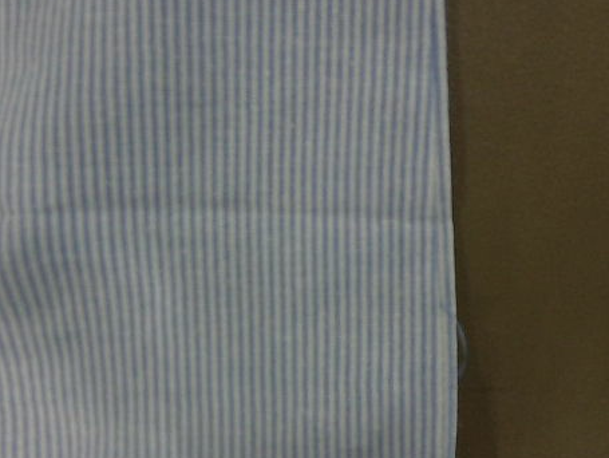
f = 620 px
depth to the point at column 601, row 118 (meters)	0.137
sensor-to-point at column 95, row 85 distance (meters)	0.137
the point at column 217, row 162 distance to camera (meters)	0.141
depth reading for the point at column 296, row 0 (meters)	0.135
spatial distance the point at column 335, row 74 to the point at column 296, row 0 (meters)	0.018
